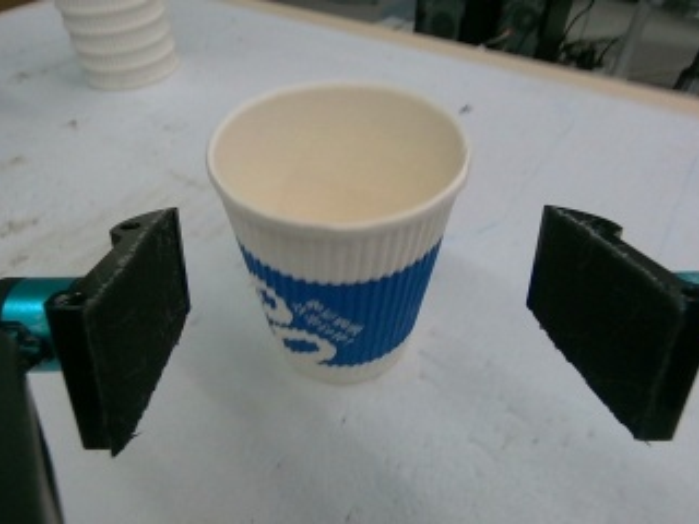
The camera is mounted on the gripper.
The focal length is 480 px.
point (186, 474) rearward offset from point (652, 413) - 3 in.
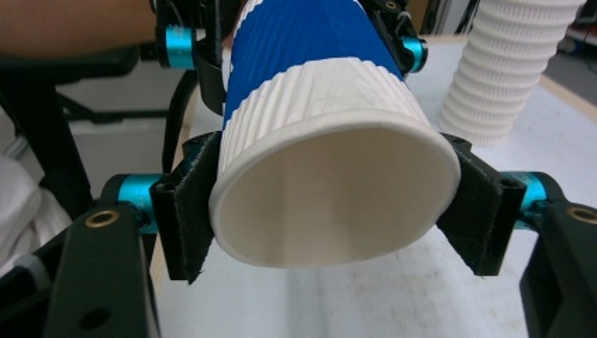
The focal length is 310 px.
point (520, 37) rearward offset from point (530, 293) - 8 in.
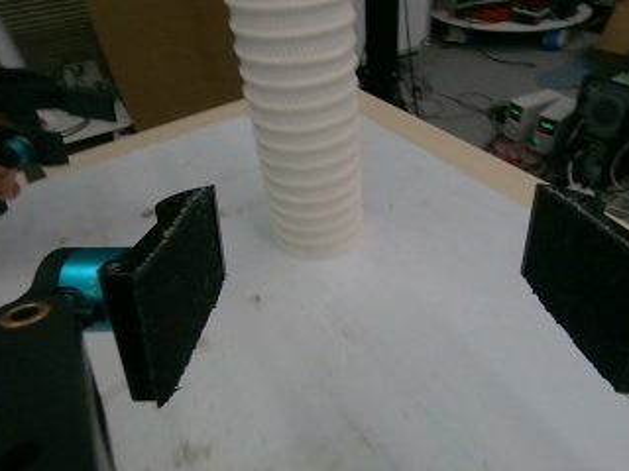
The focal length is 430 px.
point (512, 161) rearward offset from point (435, 297) - 50 in.
